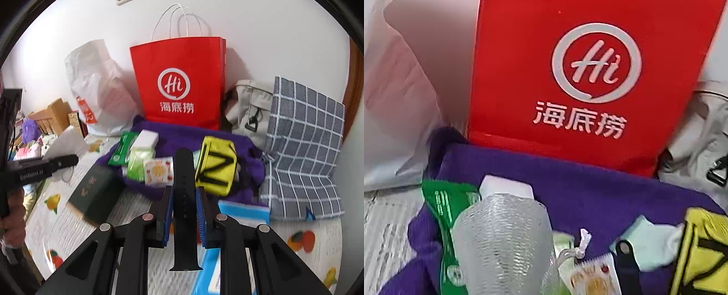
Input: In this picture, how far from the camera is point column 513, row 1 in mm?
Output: 275 millimeters
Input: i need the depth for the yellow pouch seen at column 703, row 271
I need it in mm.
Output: 274 millimeters
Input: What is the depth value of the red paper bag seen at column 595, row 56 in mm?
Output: 308 millimeters
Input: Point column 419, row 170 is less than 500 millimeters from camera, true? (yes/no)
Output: Yes
